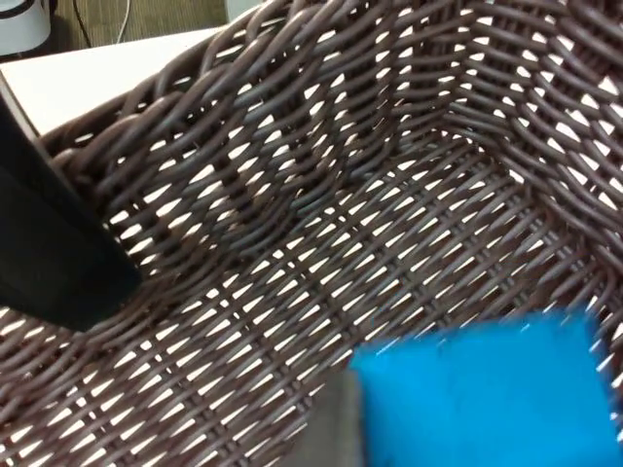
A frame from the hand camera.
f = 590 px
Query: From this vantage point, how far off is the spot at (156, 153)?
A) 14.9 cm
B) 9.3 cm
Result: A) 14.9 cm
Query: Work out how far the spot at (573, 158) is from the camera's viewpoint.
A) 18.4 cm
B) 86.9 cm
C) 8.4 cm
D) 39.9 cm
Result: A) 18.4 cm
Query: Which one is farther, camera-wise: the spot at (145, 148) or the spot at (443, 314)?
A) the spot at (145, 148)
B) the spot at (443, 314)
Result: B) the spot at (443, 314)
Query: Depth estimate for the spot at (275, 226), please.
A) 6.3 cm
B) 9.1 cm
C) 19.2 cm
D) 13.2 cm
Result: C) 19.2 cm
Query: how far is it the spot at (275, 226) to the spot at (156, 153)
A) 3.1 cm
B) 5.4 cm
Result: B) 5.4 cm
